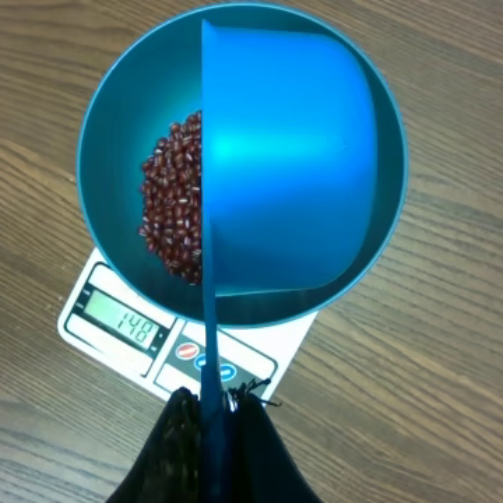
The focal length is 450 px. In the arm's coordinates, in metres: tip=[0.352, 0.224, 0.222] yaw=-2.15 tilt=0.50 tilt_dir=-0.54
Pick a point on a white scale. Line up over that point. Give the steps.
White scale: pixel (143, 341)
Spot straight below the gripper: (227, 415)
Error right in the image: about -0.064 m
Error up in the image: about -0.013 m (measured in the arm's xy plane; from this camera angle, the point appears above the landing spot)
Image right, in the arm's axes = (cos(yaw), sin(yaw)) = (cos(-2.15), sin(-2.15)) = (-0.547, -0.837)
Image up, in the arm's axes = (-sin(yaw), cos(yaw)) = (0.837, -0.547)
Move = error right * image right + error up * image up = -0.064 * (-0.547, -0.837) + (-0.013) * (0.837, -0.547) = (0.024, 0.061) m
New position = tip + move = (0.352, 0.224) + (0.024, 0.061) = (0.376, 0.285) m
Distance to move = sqrt(0.024^2 + 0.061^2) = 0.066 m
Lined up to begin with (within 0.02 m)? 0.066 >= 0.02, so no
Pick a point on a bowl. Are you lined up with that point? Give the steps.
Bowl: pixel (146, 97)
Spot straight below the gripper: (227, 415)
Error right in the image: about -0.053 m
Error up in the image: about 0.136 m
Image right, in the arm's axes = (cos(yaw), sin(yaw)) = (cos(-2.15), sin(-2.15)) = (-0.547, -0.837)
Image up, in the arm's axes = (-sin(yaw), cos(yaw)) = (0.837, -0.547)
Move = error right * image right + error up * image up = -0.053 * (-0.547, -0.837) + 0.136 * (0.837, -0.547) = (0.143, -0.030) m
New position = tip + move = (0.352, 0.224) + (0.143, -0.030) = (0.495, 0.194) m
Distance to move = sqrt(0.143^2 + (-0.030)^2) = 0.146 m
Lined up (within 0.02 m)? 0.146 >= 0.02, so no
